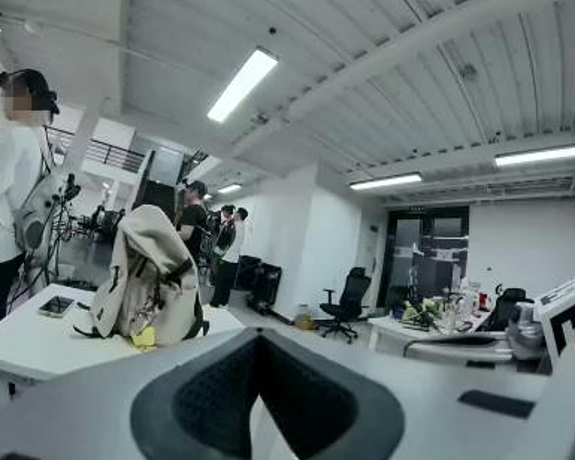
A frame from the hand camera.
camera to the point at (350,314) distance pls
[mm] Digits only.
3318

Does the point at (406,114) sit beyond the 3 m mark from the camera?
No

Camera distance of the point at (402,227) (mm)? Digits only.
4903

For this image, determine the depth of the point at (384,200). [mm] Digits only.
4923

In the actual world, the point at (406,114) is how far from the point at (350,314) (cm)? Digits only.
278.7

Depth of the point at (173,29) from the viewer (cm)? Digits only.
144.4

